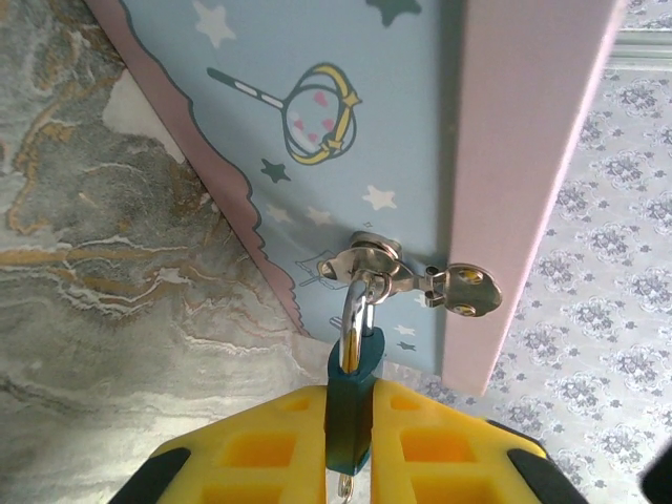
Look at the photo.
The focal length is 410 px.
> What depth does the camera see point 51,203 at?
About 67 mm.
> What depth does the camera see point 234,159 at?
About 85 mm.
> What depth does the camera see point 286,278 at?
About 130 mm.
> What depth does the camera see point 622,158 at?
About 633 mm.
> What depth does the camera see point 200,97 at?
About 73 mm.
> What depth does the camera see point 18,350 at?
About 67 mm.
